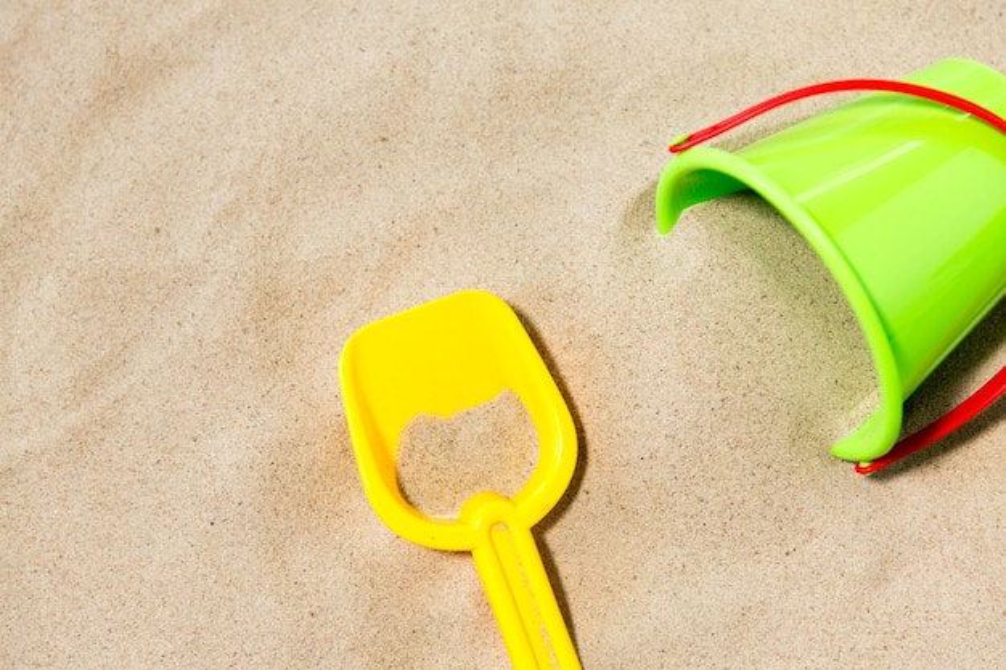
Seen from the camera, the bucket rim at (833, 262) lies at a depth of 0.447 m.
